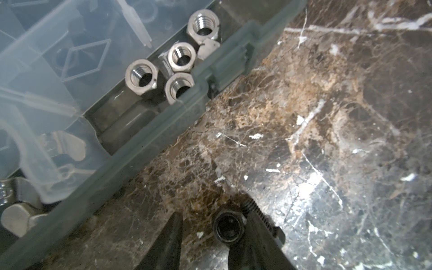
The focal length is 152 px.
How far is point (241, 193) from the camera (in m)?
0.11
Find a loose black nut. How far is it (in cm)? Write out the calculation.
Position in the image: (228, 227)
Edge pixels: (214, 219), (243, 233)
Apparent span = sqrt((243 - 214)**2 + (233 - 219)**2) = 32 px
Actual span ~ 2.1 cm
Depth = focal length * actual span / apparent span = 152 * 2.1 / 32 = 10.0 cm
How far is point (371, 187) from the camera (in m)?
0.11
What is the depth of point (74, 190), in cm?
7.0
